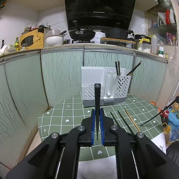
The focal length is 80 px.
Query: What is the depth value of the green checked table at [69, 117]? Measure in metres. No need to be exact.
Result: 0.34 metres
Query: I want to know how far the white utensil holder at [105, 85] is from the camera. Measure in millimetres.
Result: 382 millimetres
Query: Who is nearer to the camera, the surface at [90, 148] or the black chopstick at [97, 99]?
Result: The black chopstick at [97, 99]
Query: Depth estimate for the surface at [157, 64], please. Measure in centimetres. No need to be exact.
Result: 62 centimetres
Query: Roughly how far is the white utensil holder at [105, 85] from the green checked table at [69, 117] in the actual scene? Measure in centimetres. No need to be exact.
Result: 21 centimetres
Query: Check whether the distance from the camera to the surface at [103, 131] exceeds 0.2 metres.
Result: No
